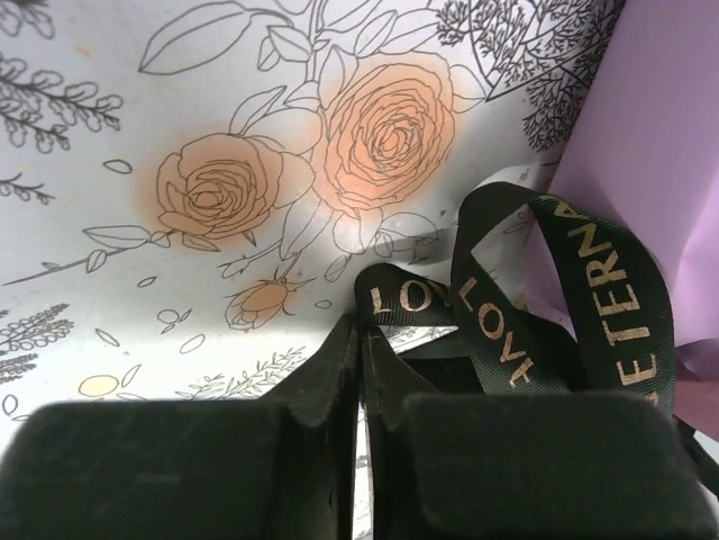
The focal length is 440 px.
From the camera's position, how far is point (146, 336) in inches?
4.43

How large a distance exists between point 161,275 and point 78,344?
0.027 meters

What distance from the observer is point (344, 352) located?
0.108 metres

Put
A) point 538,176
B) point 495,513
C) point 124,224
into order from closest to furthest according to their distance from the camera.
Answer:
point 495,513
point 124,224
point 538,176

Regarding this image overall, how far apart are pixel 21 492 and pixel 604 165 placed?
0.138 m

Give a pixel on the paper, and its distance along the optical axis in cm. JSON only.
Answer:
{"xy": [663, 146], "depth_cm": 10.5}

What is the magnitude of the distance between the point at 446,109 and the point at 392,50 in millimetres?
23

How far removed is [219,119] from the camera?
0.277 ft

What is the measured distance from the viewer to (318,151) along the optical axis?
0.327 feet

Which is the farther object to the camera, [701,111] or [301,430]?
[701,111]

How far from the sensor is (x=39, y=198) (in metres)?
0.079

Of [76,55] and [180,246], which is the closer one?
[76,55]

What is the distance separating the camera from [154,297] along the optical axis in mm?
105

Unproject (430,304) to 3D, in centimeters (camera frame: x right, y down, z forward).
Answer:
(2.5, 1.1, 14.4)

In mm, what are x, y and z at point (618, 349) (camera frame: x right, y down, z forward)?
(71, 21, 117)

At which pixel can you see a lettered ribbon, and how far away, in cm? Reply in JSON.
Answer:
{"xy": [500, 338], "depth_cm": 13.1}

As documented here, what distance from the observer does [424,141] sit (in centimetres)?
11.2

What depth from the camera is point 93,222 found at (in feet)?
0.283
